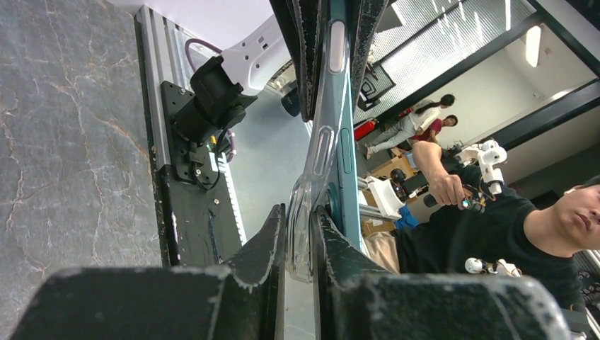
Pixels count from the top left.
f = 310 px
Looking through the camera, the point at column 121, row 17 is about 54.3 cm away.
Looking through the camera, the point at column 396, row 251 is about 111.7 cm away.
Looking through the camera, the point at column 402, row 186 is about 104.9 cm away.
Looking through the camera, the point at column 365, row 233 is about 120.7 cm away.
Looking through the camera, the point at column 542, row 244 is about 87.4 cm away.
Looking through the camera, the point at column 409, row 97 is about 407.6 cm away.
